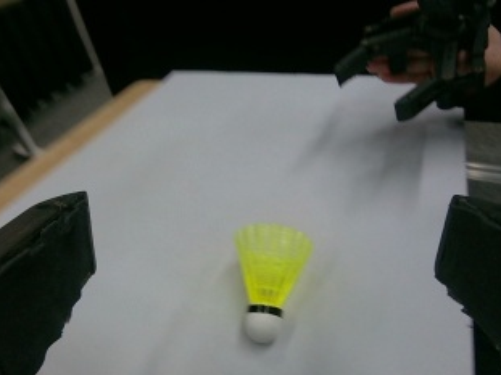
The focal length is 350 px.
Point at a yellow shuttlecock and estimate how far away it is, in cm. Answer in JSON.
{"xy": [273, 245], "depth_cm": 26.9}
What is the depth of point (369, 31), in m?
0.38
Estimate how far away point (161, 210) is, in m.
0.39
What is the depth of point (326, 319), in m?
0.27
